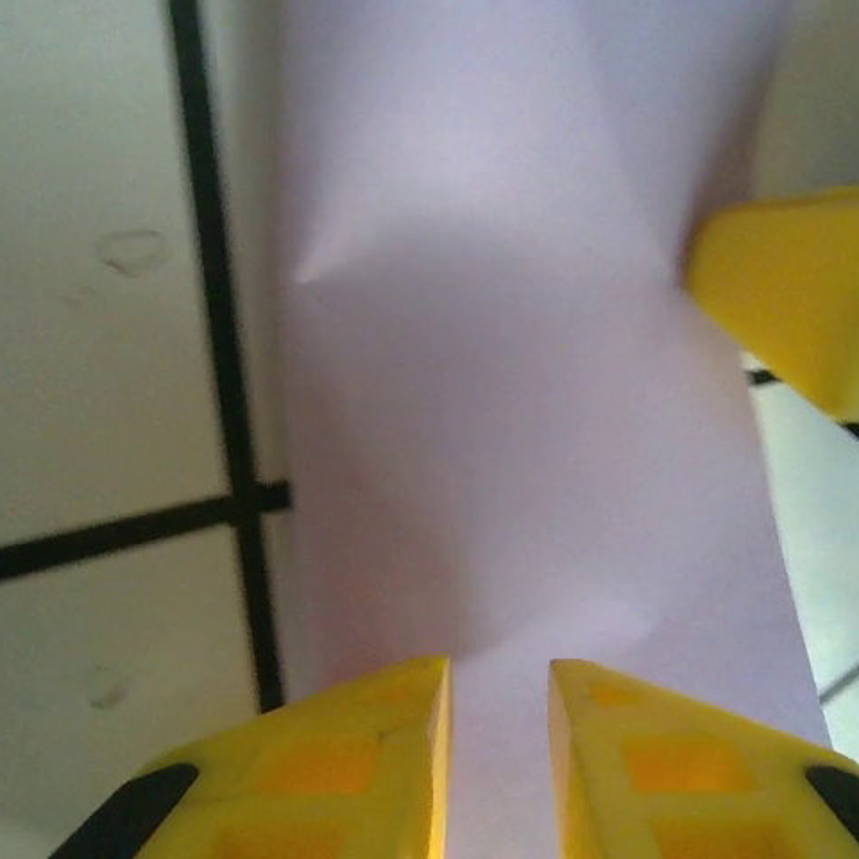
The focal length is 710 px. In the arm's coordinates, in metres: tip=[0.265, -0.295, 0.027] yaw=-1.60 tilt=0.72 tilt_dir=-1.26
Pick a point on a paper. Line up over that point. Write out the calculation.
Paper: at (528, 484)
Going straight down, the gripper lands at: (423, 639)
Error right in the picture ≈ 0.020 m
Error up in the picture ≈ 0.021 m
Picture right, in the arm's axes = (cos(yaw), sin(yaw)) = (cos(-1.60), sin(-1.60)) = (-0.029, -1.000)
Picture up, in the arm's axes = (-sin(yaw), cos(yaw)) = (1.000, -0.029)
Move = error right · picture right + error up · picture up = 0.020 · (-0.029, -1.000) + 0.021 · (1.000, -0.029) = (0.020, -0.021) m
Target = tip + move = (0.265, -0.295) + (0.020, -0.021) = (0.285, -0.316) m
Distance to move = √(0.020² + (-0.021)²) = 0.029 m
Lined up before the move (within 0.02 m)? 0.029 ≥ 0.02, so no
